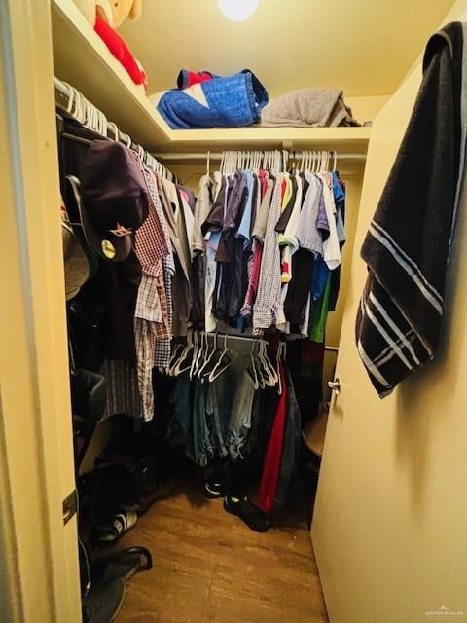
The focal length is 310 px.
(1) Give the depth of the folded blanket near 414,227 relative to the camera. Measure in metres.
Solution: 0.85 metres
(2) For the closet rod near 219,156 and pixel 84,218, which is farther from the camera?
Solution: The closet rod near 219,156
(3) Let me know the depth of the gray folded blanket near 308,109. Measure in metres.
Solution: 1.69 metres
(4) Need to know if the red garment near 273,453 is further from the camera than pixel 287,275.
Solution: Yes
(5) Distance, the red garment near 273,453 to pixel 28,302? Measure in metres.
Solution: 1.57 metres
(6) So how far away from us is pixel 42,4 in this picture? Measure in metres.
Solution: 0.70 metres
